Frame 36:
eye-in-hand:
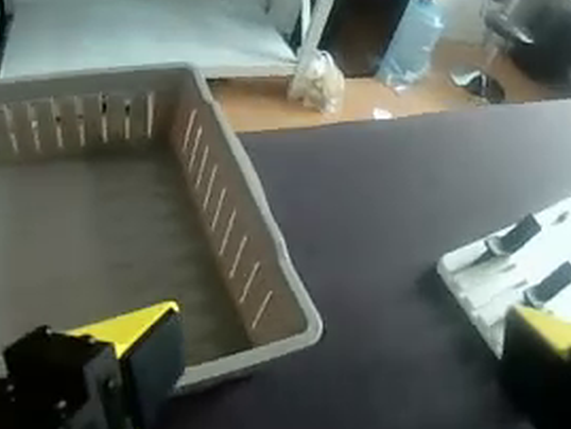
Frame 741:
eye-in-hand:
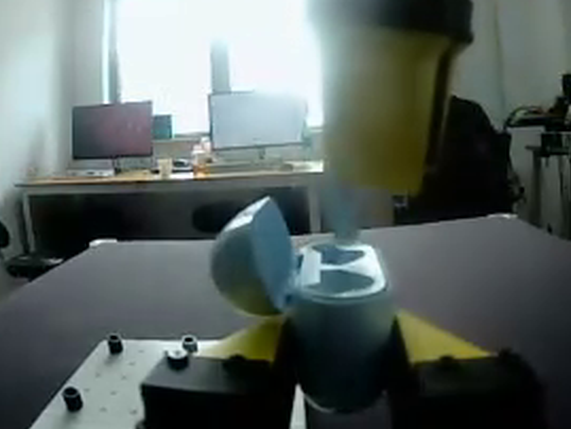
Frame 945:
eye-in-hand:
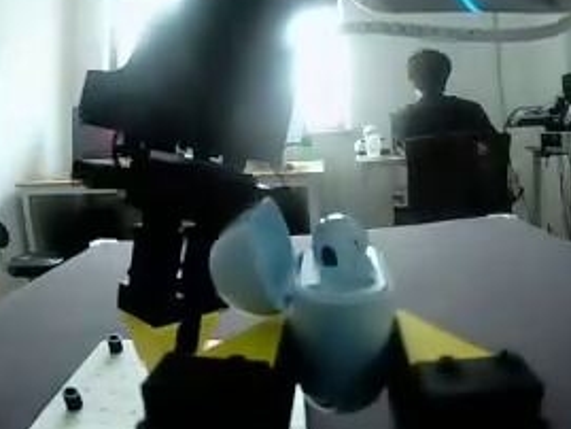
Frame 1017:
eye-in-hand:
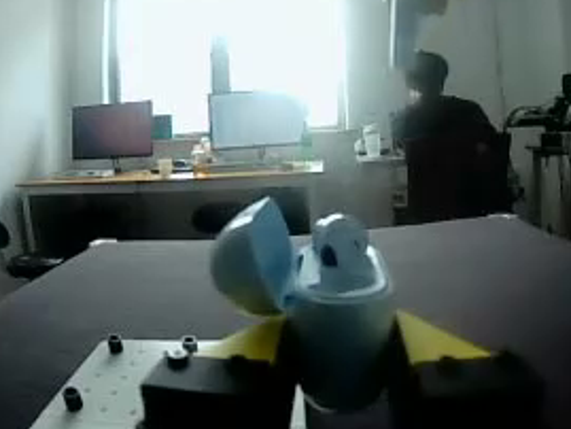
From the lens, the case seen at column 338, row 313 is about 10cm away.
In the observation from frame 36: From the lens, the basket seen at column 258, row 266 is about 27cm away.
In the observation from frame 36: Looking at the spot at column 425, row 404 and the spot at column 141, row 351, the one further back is the spot at column 425, row 404.
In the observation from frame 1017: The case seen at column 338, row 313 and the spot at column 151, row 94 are 303cm apart.
